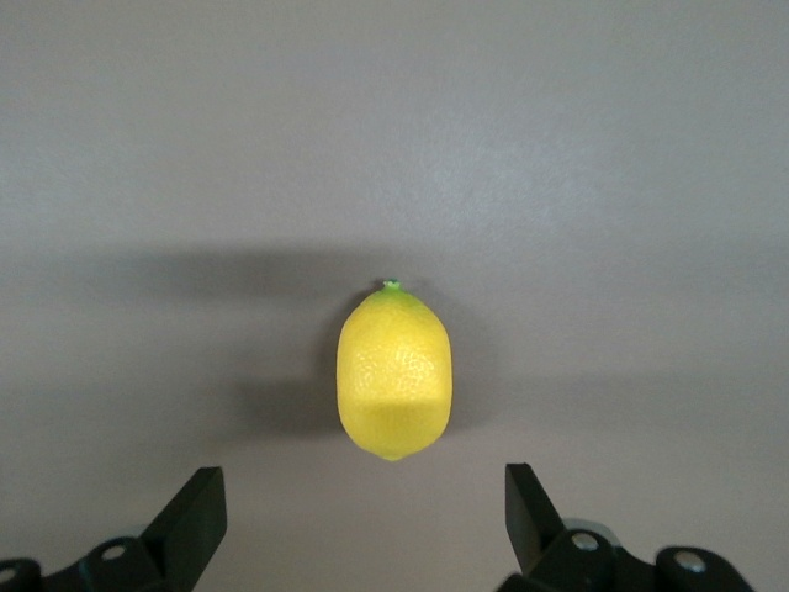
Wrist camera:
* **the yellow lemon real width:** 2.2 inches
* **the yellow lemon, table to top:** 2.3 inches
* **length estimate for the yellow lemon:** 3.7 inches
